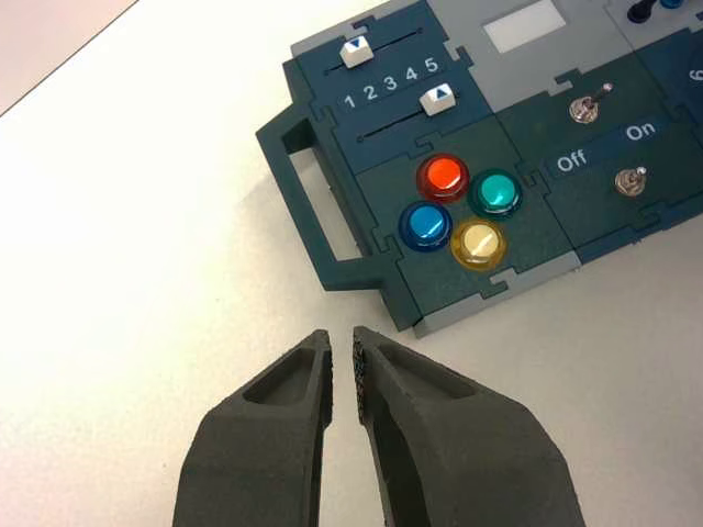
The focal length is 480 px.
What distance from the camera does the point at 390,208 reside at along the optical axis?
30.4cm

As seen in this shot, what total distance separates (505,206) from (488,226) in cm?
1.6

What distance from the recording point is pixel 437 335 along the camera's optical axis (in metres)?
0.346

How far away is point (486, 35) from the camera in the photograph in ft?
1.080

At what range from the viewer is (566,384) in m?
0.347

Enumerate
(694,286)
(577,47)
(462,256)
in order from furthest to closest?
1. (694,286)
2. (577,47)
3. (462,256)

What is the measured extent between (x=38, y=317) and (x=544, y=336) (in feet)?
1.226

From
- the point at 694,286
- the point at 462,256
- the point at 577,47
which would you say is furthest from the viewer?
the point at 694,286

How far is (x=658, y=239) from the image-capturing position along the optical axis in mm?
363

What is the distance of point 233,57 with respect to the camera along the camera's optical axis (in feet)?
1.256

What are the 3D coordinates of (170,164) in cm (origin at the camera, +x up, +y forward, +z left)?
(7.8, 36.4, 14.2)

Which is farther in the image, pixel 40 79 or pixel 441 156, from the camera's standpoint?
pixel 40 79

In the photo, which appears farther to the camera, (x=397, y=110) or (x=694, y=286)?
(x=694, y=286)

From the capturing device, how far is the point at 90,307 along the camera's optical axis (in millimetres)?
340

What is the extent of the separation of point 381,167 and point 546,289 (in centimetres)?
15.2

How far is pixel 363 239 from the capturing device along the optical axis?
0.312m

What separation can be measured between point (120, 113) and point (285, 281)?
0.199 meters

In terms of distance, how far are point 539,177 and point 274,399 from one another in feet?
0.870

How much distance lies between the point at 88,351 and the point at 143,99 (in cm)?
20.6

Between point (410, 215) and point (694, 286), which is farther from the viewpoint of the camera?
point (694, 286)

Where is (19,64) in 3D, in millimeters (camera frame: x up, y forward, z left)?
(168, 375, 278)

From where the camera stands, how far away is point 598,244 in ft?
0.971

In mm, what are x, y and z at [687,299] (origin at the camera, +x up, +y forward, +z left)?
(-26, 361, -240)
